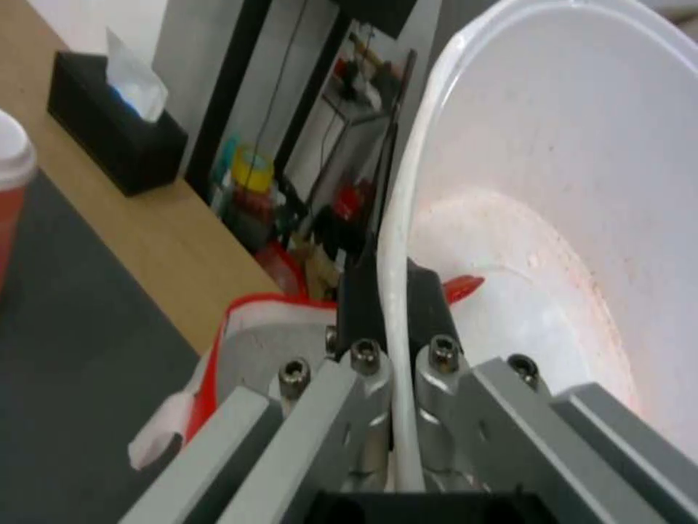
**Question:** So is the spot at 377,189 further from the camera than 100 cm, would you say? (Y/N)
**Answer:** Y.

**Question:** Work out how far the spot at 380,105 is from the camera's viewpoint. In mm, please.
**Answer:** 2187 mm.

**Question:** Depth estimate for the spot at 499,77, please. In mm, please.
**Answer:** 168 mm.

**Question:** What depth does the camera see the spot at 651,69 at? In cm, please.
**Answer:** 16.6 cm.

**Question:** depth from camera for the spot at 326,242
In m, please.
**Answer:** 2.262 m.

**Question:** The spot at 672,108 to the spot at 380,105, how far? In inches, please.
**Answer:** 83.7 in.

